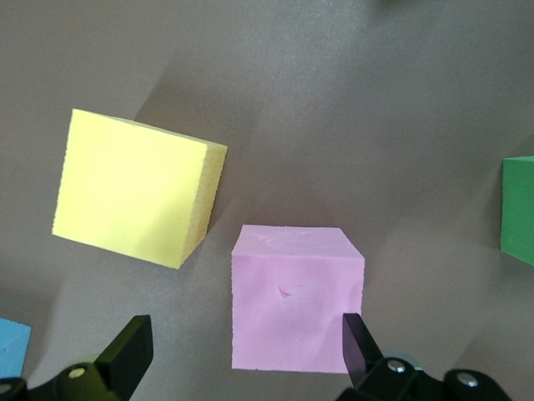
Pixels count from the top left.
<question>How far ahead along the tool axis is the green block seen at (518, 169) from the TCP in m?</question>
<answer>0.03m.</answer>
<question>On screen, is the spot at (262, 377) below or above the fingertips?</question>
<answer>Below.</answer>
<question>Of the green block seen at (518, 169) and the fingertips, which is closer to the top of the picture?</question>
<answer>The green block seen at (518, 169).</answer>
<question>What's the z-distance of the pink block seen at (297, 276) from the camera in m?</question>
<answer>0.15m.</answer>
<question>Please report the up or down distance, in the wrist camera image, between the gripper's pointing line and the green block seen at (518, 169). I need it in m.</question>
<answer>Up by 0.08m.</answer>
